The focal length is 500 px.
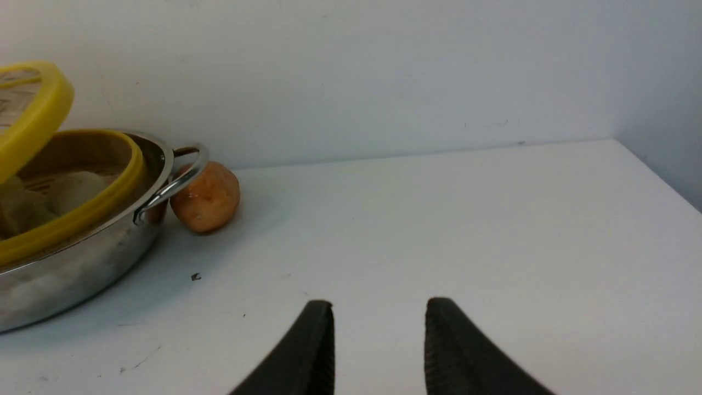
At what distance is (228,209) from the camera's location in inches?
17.98

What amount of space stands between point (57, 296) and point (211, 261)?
0.379ft

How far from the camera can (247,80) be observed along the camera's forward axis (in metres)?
0.547

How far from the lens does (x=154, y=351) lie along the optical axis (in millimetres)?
341

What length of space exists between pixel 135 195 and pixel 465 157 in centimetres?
35.1

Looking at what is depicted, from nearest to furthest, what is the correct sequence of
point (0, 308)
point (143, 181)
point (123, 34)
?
point (0, 308) → point (143, 181) → point (123, 34)

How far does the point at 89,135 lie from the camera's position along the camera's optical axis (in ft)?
1.658

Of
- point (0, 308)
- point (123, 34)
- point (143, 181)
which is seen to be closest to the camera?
point (0, 308)

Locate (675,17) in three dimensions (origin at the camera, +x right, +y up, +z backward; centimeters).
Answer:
(33.0, 18.8, -50.4)

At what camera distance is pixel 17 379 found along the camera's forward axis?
32.8cm

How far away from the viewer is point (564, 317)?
339mm

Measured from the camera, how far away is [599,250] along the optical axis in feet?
1.307

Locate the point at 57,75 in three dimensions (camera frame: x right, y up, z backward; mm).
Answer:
(-229, 99, -390)

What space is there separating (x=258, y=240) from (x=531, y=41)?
1.138 ft

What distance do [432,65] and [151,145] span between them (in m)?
0.299

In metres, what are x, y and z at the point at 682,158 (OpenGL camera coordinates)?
(0.397, 0.052, -0.596)

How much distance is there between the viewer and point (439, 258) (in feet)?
1.330

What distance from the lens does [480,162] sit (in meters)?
0.554

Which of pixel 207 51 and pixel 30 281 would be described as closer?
pixel 30 281

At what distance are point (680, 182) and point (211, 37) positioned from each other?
57.7 cm

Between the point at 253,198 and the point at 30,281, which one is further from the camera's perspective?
the point at 253,198

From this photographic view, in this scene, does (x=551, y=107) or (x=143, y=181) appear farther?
(x=551, y=107)

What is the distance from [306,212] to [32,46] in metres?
0.341
